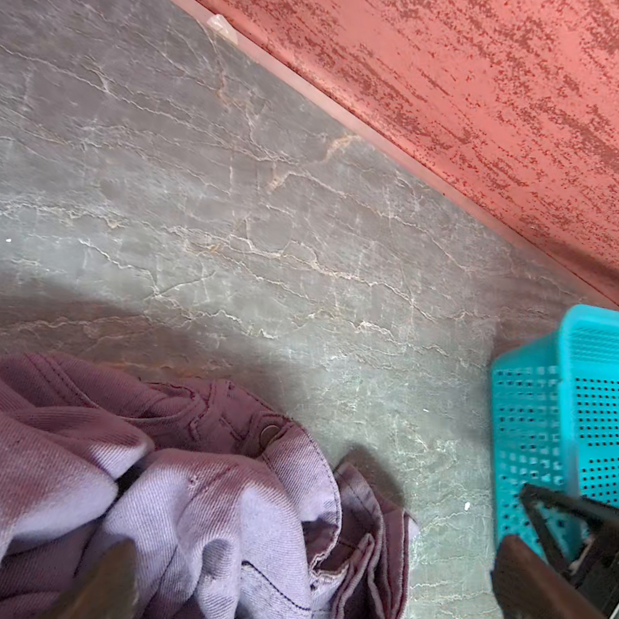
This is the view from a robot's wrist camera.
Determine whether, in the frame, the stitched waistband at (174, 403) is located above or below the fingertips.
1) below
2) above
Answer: 2
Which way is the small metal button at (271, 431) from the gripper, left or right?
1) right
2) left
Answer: 2
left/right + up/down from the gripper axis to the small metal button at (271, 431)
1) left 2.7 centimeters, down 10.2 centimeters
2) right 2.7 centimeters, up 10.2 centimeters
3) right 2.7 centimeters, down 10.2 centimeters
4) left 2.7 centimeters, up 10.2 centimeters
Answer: 1
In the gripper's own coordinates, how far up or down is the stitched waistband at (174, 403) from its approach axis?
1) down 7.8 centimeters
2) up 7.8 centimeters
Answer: 1
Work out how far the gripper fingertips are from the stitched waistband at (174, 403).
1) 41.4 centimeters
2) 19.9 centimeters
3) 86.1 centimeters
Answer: 2
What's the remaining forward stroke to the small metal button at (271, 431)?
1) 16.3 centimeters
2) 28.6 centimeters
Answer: 1
